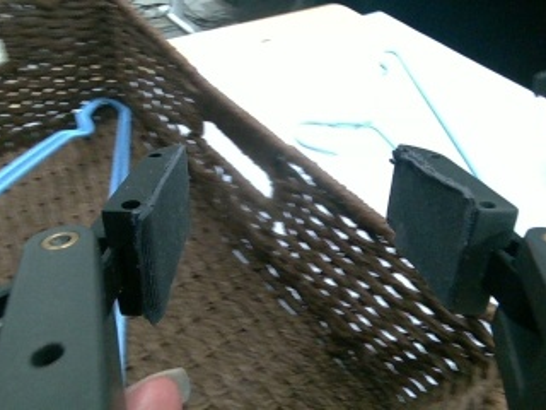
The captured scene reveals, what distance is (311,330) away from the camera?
10.14 inches

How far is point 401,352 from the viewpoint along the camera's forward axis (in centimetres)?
20.0

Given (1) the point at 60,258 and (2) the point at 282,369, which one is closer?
(1) the point at 60,258

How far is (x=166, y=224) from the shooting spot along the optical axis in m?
0.090

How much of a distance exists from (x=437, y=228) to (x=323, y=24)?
64.7 cm

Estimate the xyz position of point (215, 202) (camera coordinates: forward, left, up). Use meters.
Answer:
(0.293, 0.045, 0.002)

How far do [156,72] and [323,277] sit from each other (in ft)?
0.671

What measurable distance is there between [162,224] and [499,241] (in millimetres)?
76

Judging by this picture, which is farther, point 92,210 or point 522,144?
point 522,144

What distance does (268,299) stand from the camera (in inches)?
10.53

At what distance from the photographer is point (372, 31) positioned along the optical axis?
624 millimetres

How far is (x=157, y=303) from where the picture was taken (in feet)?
0.280

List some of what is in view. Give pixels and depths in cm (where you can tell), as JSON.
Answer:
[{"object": "hanger", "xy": [9, 180]}, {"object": "basket wall", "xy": [314, 257], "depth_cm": 22.4}]

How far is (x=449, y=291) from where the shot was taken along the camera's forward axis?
89 mm

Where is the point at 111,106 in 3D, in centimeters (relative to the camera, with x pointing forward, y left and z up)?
(36.8, 16.2, 9.9)

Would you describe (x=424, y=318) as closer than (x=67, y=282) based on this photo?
No

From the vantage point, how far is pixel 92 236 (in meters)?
0.075
